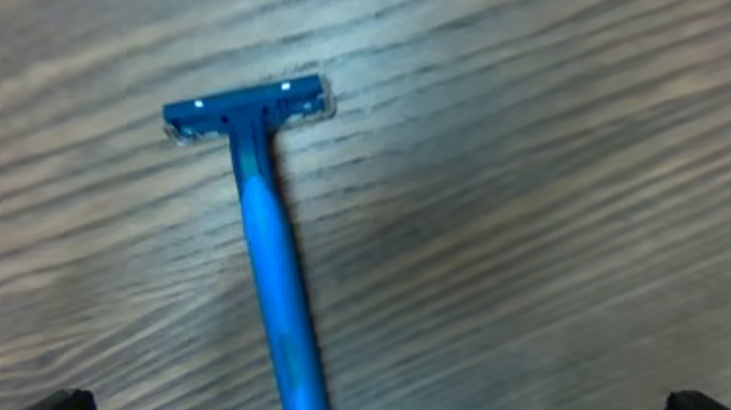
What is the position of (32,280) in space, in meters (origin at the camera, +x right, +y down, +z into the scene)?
(-0.091, 0.021, 0.172)

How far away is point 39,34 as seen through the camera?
0.550 ft

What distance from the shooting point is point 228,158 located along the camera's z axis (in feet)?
0.556

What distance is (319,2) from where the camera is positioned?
0.546ft

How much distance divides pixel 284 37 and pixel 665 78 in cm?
10.2

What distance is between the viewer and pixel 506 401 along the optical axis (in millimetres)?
173

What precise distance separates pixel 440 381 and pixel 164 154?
0.097m

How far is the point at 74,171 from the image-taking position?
170 millimetres

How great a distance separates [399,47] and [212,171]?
0.196 feet

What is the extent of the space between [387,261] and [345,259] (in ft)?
0.038

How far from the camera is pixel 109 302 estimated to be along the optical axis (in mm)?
173

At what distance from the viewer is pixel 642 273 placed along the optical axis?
170 mm

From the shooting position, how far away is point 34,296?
0.566 ft

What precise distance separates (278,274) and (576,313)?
0.081 metres

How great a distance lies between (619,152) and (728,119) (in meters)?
0.030

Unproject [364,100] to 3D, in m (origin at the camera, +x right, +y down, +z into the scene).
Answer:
(0.000, -0.028, 0.168)

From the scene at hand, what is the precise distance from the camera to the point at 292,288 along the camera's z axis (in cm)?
16.4

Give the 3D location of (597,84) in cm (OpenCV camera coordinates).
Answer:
(6.2, -3.2, 16.7)
